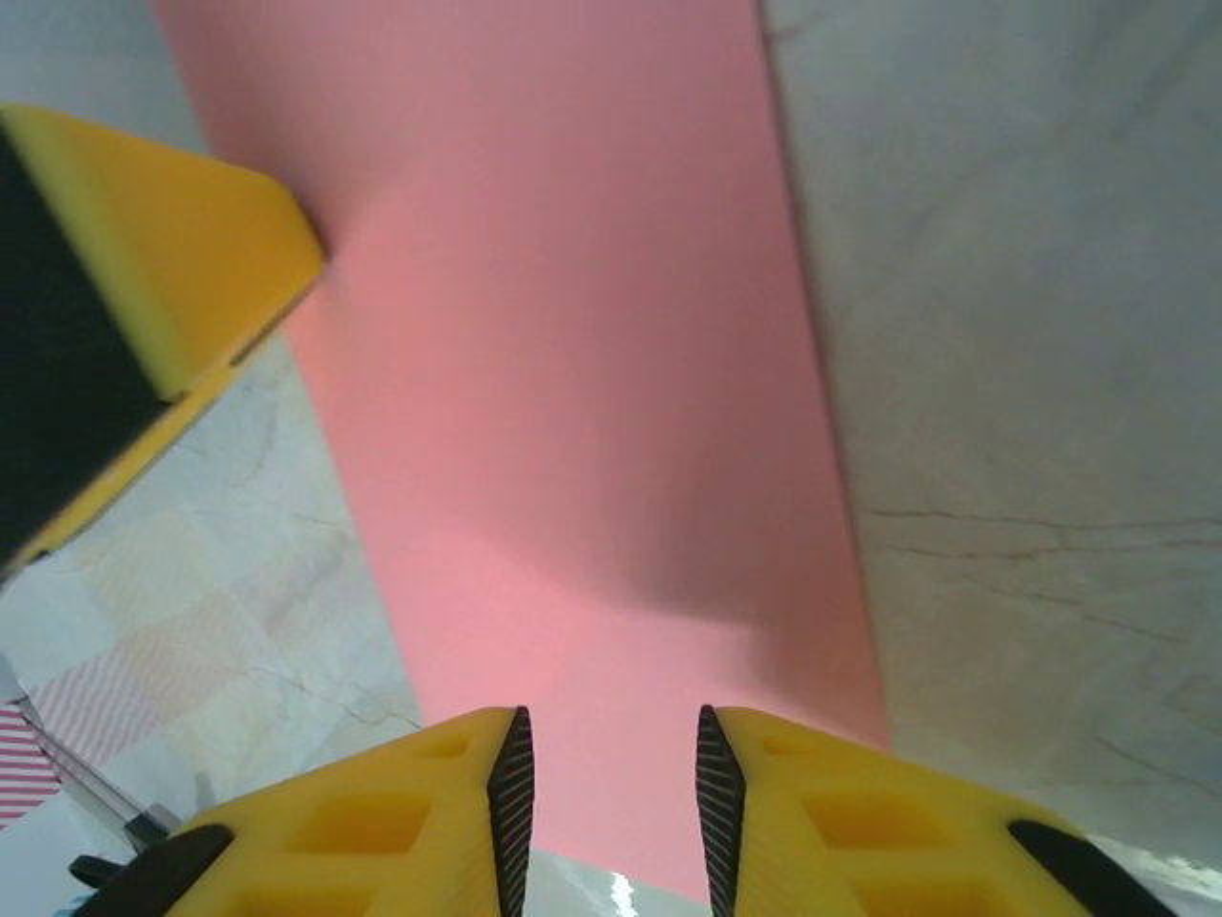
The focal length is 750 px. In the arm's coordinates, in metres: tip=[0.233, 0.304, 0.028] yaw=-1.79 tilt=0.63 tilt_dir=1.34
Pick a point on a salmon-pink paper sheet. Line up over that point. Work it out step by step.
Salmon-pink paper sheet: at (554, 344)
Going straight down, the gripper lands at: (691, 659)
Offset right in the picture ~ -0.022 m
Offset up in the picture ~ 0.043 m
Picture right, in the arm's axes = (cos(yaw), sin(yaw)) = (cos(-1.79), sin(-1.79)) = (-0.217, -0.976)
Picture up, in the arm's axes = (-sin(yaw), cos(yaw)) = (0.976, -0.217)
Move = offset right * picture right + offset up * picture up = -0.022 * (-0.217, -0.976) + 0.043 * (0.976, -0.217) = (0.047, 0.012) m
New position = tip + move = (0.233, 0.304) + (0.047, 0.012) = (0.280, 0.316) m
Distance to move = sqrt(0.047**2 + 0.012**2) = 0.049 m
Lined up already (within 0.02 m)? 0.049 >= 0.02, so no
